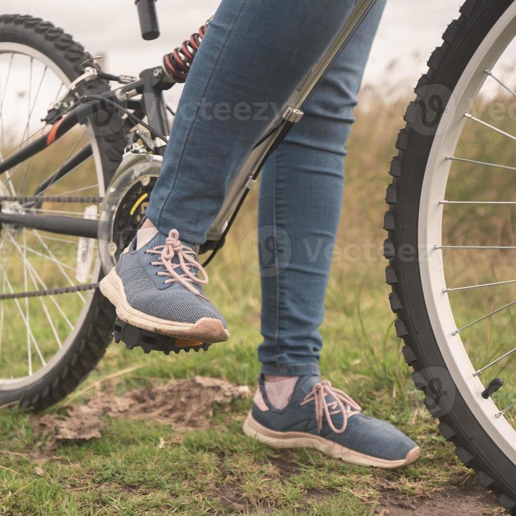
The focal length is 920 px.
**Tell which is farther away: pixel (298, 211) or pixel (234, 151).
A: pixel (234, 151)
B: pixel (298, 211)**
B: pixel (298, 211)

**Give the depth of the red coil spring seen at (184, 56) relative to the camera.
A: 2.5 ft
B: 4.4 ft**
B: 4.4 ft

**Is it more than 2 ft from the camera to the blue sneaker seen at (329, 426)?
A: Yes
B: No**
A: Yes

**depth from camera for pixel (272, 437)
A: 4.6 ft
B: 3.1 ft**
A: 4.6 ft

